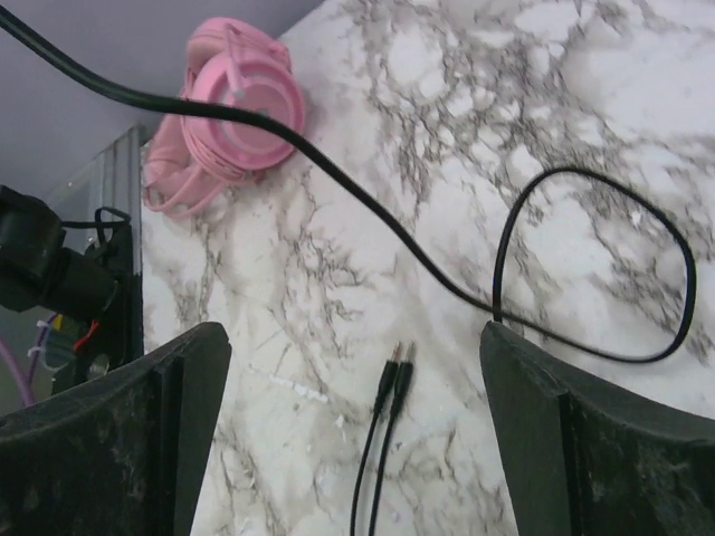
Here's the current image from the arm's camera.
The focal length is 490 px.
Which lies at a shorter distance from the camera: the point at (331,221) or the point at (142,30)?
A) the point at (142,30) B) the point at (331,221)
B) the point at (331,221)

Hey, which is nearer the camera, the point at (671,501) or the point at (543,59)?
A) the point at (543,59) B) the point at (671,501)
B) the point at (671,501)

Estimate how far from the lens the point at (226,49) is.
A) 27.2cm B) 84.3cm C) 39.6cm D) 57.8cm
C) 39.6cm

Between the point at (89,448) and the point at (456,321), which is nearer the lens?
A) the point at (89,448) B) the point at (456,321)
A) the point at (89,448)

